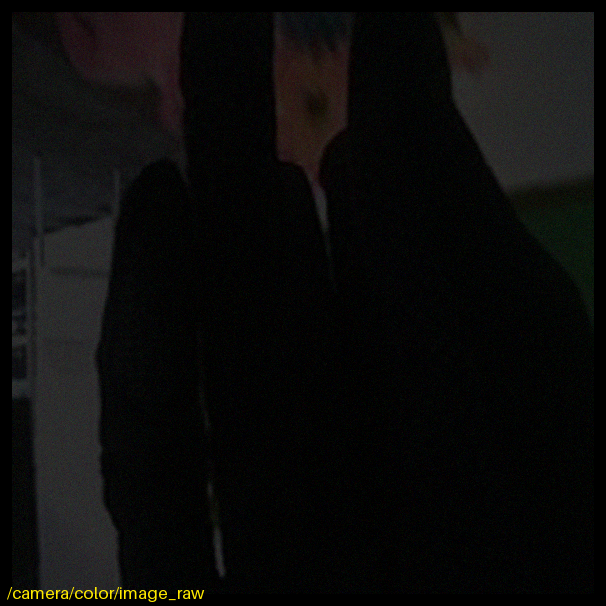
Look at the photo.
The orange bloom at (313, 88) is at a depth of 7 inches.
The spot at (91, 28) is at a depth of 6 inches.
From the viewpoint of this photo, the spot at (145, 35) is 6 inches away.
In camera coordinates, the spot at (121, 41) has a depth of 6 inches.
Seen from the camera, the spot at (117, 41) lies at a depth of 6 inches.
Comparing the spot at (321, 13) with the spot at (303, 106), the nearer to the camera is the spot at (321, 13).
